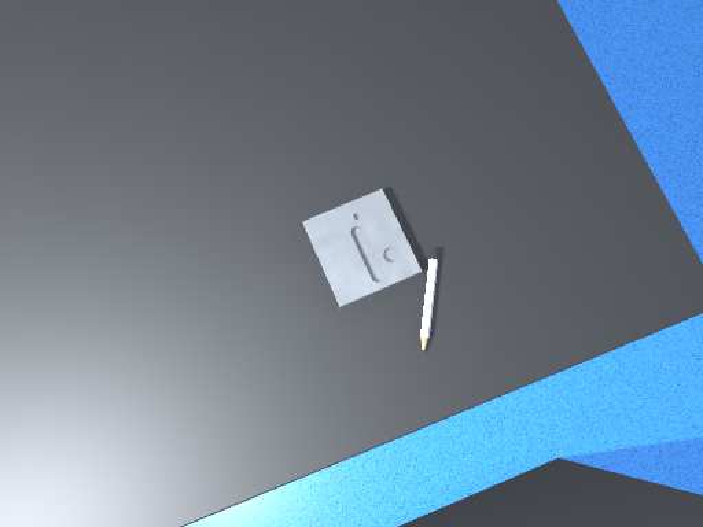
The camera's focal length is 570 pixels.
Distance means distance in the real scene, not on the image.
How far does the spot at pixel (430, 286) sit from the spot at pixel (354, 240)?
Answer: 10.7 cm.
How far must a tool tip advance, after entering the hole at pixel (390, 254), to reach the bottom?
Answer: 0.4 cm.
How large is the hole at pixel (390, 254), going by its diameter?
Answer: 1.8 cm.
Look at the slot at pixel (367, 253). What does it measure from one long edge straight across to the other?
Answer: 1.6 cm.
